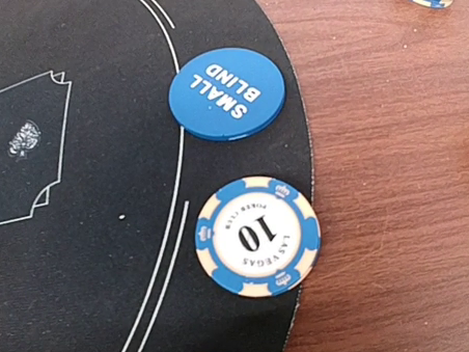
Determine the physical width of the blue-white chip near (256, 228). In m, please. About 0.040 m.
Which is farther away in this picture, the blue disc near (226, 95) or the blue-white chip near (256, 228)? The blue disc.
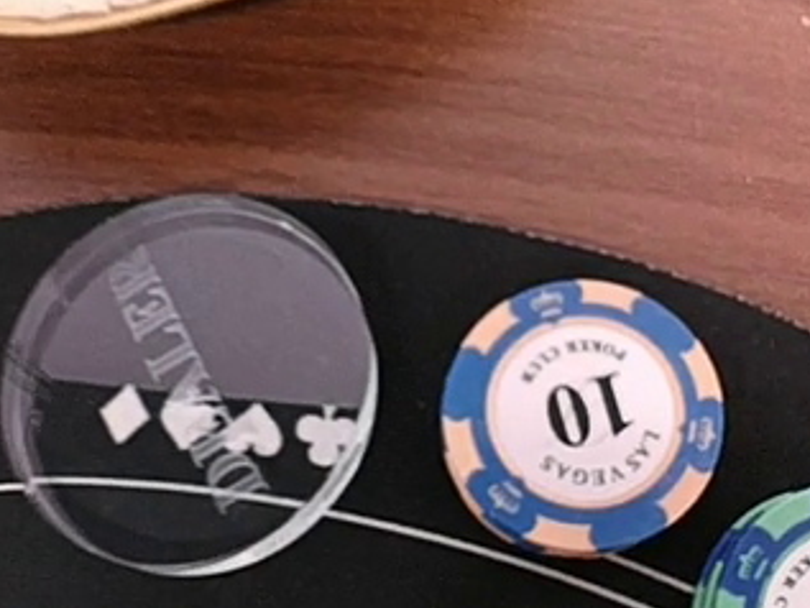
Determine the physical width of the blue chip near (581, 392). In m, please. About 0.039 m.
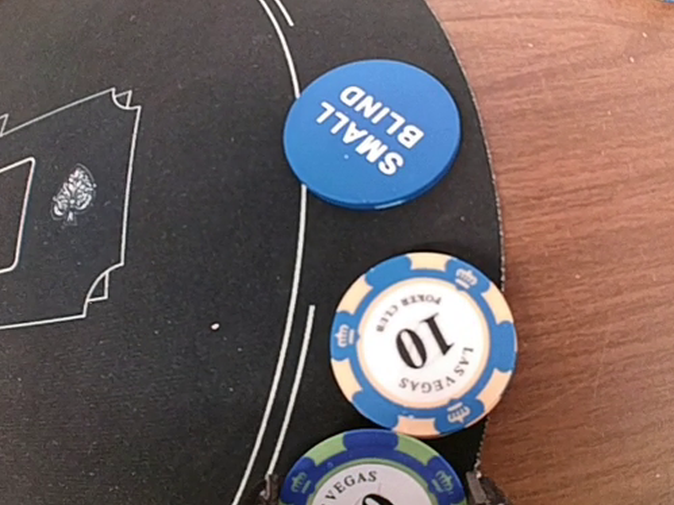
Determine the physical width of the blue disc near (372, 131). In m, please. About 0.048 m.
